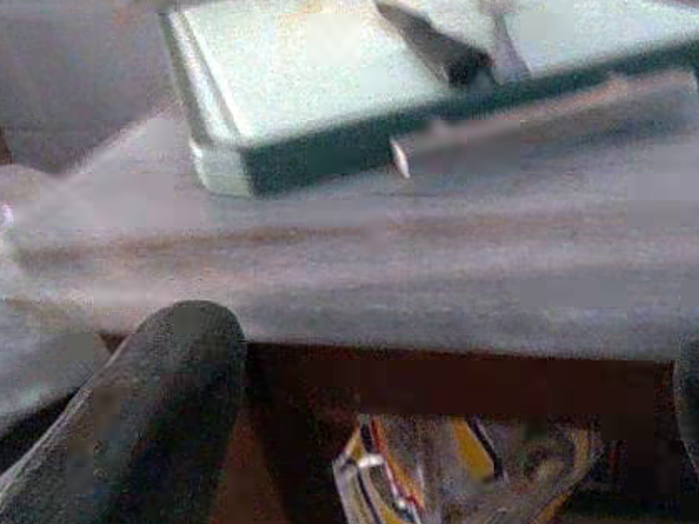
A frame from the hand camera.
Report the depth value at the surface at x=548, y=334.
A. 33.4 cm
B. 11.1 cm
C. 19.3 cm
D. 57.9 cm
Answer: C. 19.3 cm
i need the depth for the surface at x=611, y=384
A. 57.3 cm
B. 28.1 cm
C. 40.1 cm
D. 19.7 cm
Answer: D. 19.7 cm
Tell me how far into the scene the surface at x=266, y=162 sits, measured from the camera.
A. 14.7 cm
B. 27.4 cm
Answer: B. 27.4 cm
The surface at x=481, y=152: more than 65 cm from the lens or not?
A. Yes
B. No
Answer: B. No
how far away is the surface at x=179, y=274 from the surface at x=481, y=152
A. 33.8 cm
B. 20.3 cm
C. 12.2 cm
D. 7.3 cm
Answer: C. 12.2 cm
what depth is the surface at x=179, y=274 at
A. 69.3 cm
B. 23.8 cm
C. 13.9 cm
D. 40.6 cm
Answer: B. 23.8 cm
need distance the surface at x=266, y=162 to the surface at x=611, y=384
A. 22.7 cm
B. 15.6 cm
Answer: B. 15.6 cm
